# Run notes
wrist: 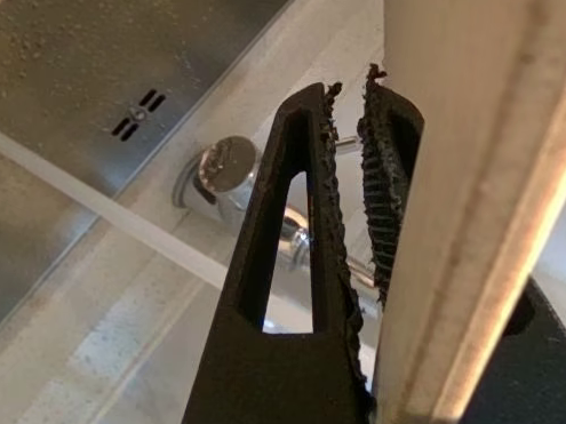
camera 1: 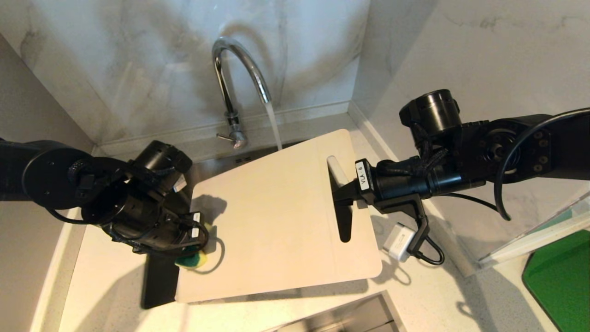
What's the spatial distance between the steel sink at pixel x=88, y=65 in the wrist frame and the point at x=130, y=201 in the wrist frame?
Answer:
12.1 cm
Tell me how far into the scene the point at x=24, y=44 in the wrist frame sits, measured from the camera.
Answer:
57.7 cm
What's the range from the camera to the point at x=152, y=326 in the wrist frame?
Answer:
58.0 cm
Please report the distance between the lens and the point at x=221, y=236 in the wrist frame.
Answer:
59.4 cm
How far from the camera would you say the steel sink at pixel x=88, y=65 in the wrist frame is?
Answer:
57.4 cm
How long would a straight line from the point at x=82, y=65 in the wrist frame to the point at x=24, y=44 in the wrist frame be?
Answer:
5.1 cm
